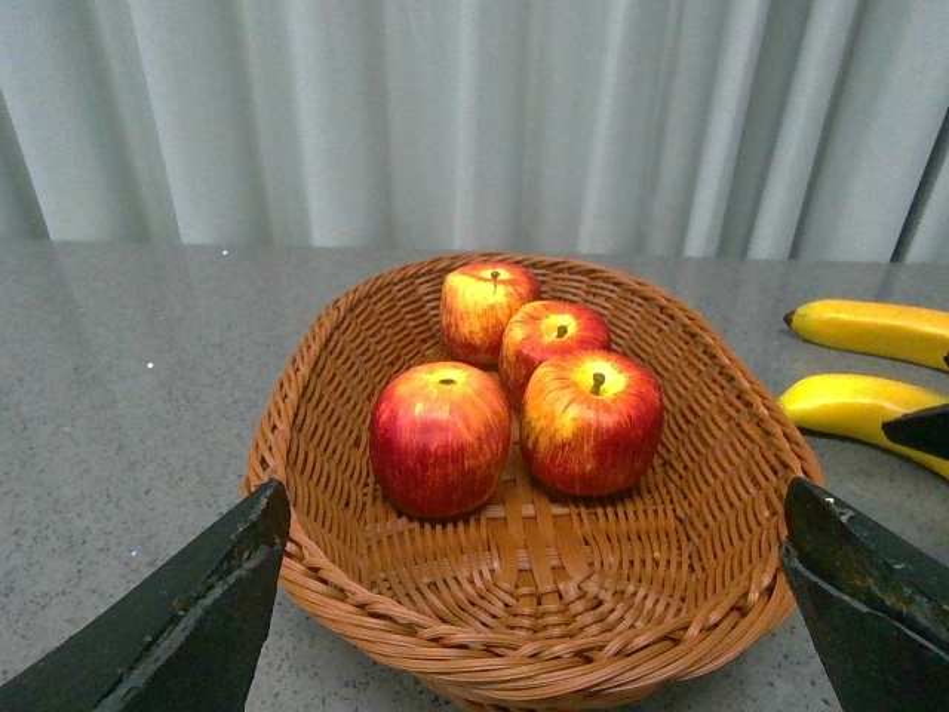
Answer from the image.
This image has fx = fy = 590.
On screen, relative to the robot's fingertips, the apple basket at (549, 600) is lower.
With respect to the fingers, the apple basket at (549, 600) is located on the right.
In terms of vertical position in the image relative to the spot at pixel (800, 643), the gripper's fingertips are further up.
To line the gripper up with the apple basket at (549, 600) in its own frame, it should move 0.9 in to the right and 5.5 in down.
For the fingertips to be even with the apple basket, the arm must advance 3.4 in.
